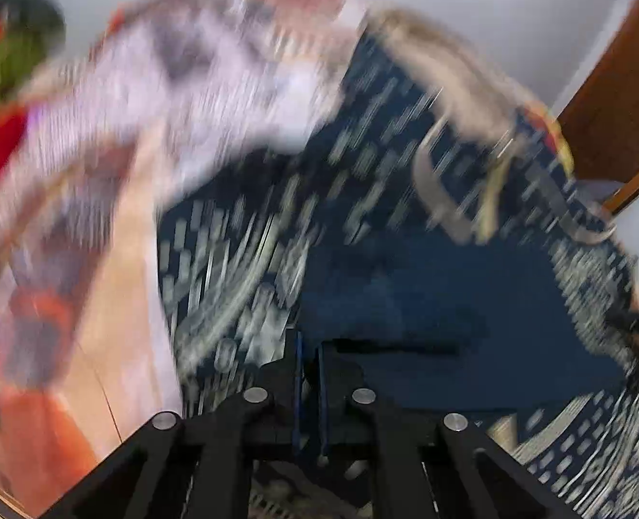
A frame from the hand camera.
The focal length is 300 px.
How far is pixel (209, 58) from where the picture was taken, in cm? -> 29.2cm
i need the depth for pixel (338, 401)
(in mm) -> 80mm
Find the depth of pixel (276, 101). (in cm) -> 22.2cm
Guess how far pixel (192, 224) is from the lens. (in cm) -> 20.4cm
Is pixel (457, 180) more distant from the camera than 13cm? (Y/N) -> Y
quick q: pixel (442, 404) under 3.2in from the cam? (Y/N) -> N
